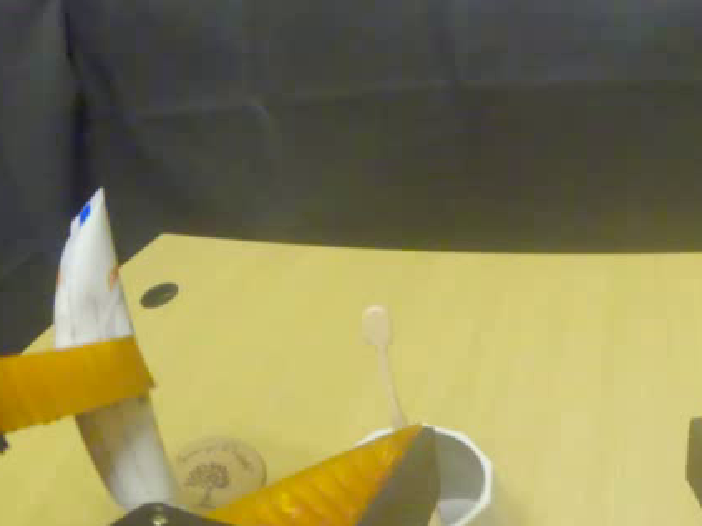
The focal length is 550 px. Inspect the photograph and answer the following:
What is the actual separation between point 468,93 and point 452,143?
7.2 cm

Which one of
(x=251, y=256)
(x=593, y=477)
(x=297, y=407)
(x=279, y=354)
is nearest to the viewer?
(x=593, y=477)

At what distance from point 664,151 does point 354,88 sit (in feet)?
1.22

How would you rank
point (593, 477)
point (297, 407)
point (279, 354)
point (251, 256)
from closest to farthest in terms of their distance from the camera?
point (593, 477) → point (297, 407) → point (279, 354) → point (251, 256)

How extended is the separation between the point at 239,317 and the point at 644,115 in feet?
1.59

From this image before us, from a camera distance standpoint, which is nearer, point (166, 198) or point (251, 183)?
point (251, 183)

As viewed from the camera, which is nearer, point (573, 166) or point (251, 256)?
point (573, 166)

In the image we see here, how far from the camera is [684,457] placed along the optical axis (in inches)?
11.08

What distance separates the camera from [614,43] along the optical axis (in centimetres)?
41.8

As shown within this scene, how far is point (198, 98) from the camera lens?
76.1 centimetres

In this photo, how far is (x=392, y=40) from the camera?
1.816 ft

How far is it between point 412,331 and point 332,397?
105 millimetres

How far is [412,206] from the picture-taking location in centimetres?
67.5

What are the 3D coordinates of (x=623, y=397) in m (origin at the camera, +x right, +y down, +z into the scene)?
(0.189, 0.119, 0.344)

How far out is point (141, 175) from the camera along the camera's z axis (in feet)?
3.10

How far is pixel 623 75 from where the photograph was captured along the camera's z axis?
432 mm

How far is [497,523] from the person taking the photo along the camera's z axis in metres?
0.23

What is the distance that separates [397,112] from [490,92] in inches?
4.81

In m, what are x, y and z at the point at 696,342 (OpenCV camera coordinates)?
(0.268, 0.083, 0.358)

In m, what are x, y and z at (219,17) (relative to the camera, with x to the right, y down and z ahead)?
(-0.214, -0.362, 0.663)

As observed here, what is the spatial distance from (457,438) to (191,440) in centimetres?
27.1

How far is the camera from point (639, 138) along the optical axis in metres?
0.46

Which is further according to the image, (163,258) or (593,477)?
(163,258)
